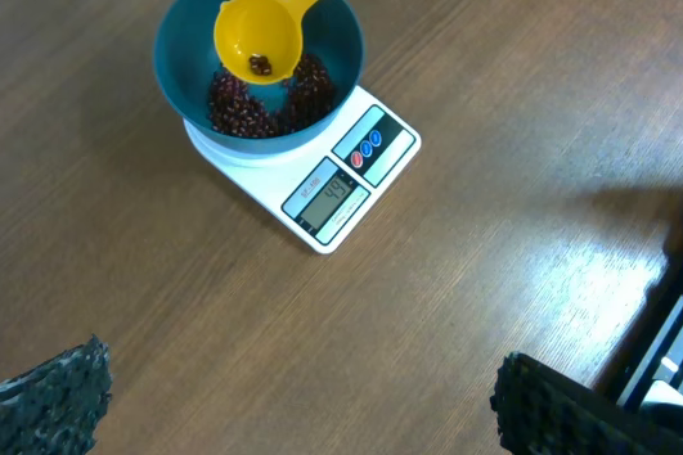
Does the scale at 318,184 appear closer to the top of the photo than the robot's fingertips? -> yes
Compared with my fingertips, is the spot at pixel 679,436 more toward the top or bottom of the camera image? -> bottom
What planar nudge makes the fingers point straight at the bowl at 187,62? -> 4.3 inches to the left / 1.5 inches up
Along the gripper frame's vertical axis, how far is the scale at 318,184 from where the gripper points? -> 2.6 inches down
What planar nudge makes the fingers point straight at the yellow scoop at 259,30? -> 1.5 inches to the left / 2.6 inches up
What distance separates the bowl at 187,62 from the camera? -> 14.6 inches
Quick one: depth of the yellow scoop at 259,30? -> 12.5 inches
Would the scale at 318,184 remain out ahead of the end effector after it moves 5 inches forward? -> yes
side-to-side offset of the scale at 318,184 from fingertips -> 0.3 inches to the right
